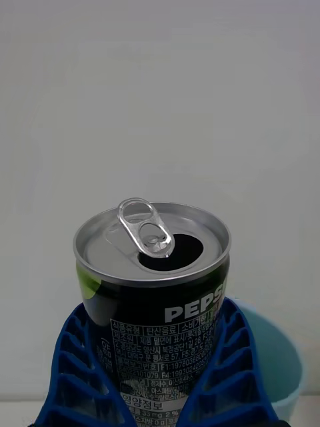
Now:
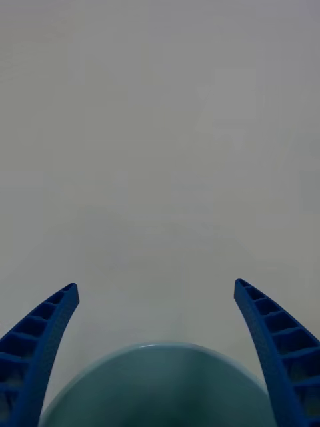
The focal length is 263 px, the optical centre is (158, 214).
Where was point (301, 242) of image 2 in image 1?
[310, 256]
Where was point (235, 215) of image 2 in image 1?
[267, 229]
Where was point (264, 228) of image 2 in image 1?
[285, 241]
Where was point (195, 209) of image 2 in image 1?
[242, 221]
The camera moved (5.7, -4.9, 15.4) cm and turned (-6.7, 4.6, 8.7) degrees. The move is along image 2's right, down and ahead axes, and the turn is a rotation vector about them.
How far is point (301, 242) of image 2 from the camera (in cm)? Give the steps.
In image 1: (310, 256)
Lens distortion: small
Without the rotation = (310, 256) rotated by (6.7, -4.6, -8.7) degrees = (284, 203)
Shift in y = 203 - 242 = -39 px
Pixels from centre = 203 - 214 = -11 px
Depth = (focal length * move down - pixels from centre * move ahead) / shift = (263 * (-4.9) - (-11) * 15.4) / (-39) = (-1288.7 - (-169.4)) / (-39) = -1119.3 / (-39) = 28.7 cm
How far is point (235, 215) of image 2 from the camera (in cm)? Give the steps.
In image 1: (267, 229)
Lens distortion: small
Without the rotation = (267, 229) rotated by (6.7, -4.6, -8.7) degrees = (242, 184)
Shift in y = 184 - 215 = -31 px
Pixels from centre = 184 - 214 = -30 px
Depth = (focal length * move down - pixels from centre * move ahead) / shift = (263 * (-4.9) - (-30) * 15.4) / (-31) = (-1288.7 - (-462)) / (-31) = -826.7 / (-31) = 26.7 cm
